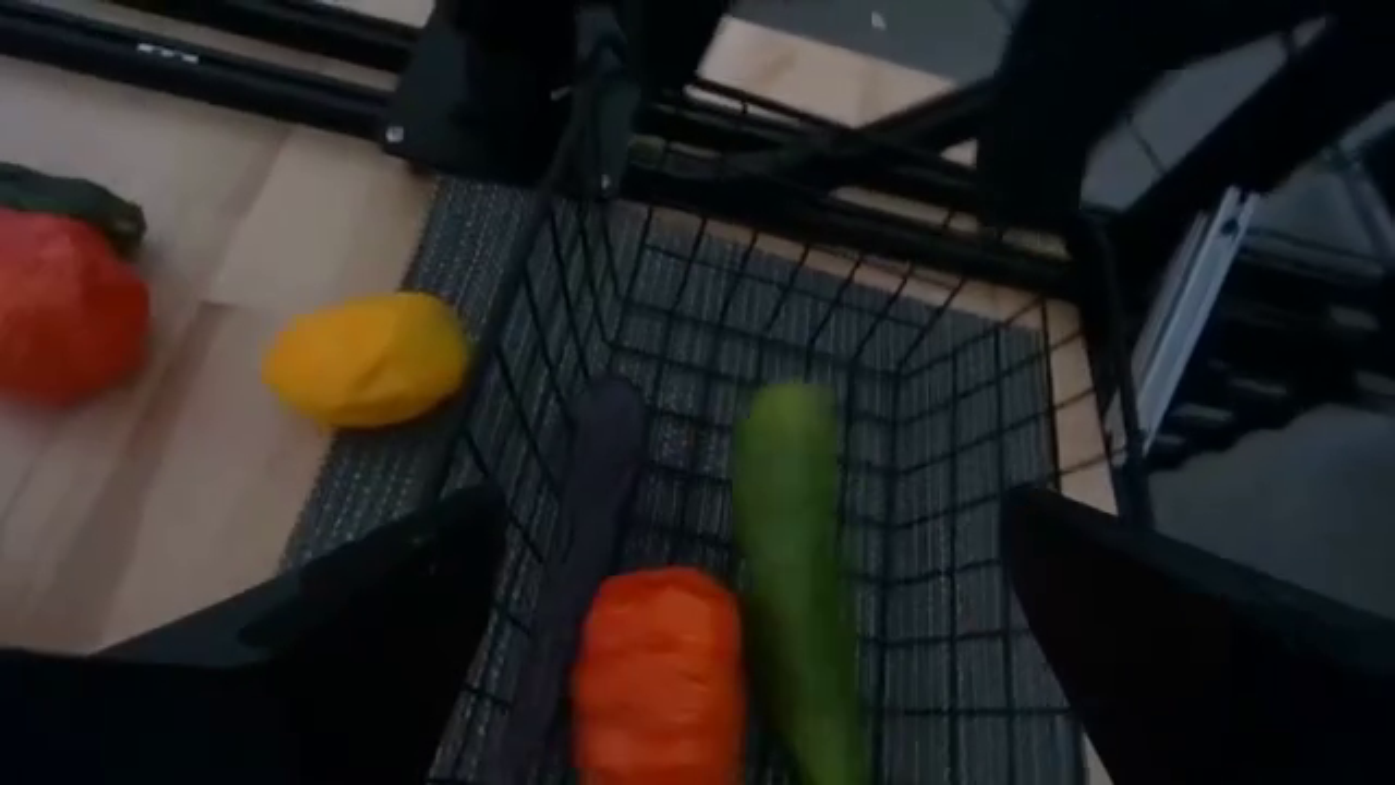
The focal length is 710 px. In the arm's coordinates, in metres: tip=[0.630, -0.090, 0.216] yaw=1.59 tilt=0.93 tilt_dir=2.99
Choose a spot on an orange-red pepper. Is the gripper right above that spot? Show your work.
Orange-red pepper: at (659, 677)
Spot straight below the gripper: (633, 691)
Error right in the image: about 0.008 m
Error up in the image: about 0.004 m
Image right, in the arm's axes = (cos(yaw), sin(yaw)) = (cos(1.59), sin(1.59)) = (-0.019, 1.000)
Image up, in the arm's axes = (-sin(yaw), cos(yaw)) = (-1.000, -0.019)
Move = error right * image right + error up * image up = 0.008 * (-0.019, 1.000) + 0.004 * (-1.000, -0.019) = (-0.004, 0.008) m
New position = tip + move = (0.630, -0.090) + (-0.004, 0.008) = (0.626, -0.082) m
Distance to move = sqrt((-0.004)^2 + 0.008^2) = 0.009 m
Lined up (within 0.02 m)? 0.009 < 0.02, so yes
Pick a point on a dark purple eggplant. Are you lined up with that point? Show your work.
Dark purple eggplant: at (593, 491)
Spot straight below the gripper: (633, 691)
Error right in the image: about -0.015 m
Error up in the image: about 0.093 m
Image right, in the arm's axes = (cos(yaw), sin(yaw)) = (cos(1.59), sin(1.59)) = (-0.019, 1.000)
Image up, in the arm's axes = (-sin(yaw), cos(yaw)) = (-1.000, -0.019)
Move = error right * image right + error up * image up = -0.015 * (-0.019, 1.000) + 0.093 * (-1.000, -0.019) = (-0.093, -0.017) m
New position = tip + move = (0.630, -0.090) + (-0.093, -0.017) = (0.537, -0.107) m
Distance to move = sqrt((-0.093)^2 + (-0.017)^2) = 0.095 m
Lined up (within 0.02 m)? 0.095 >= 0.02, so no
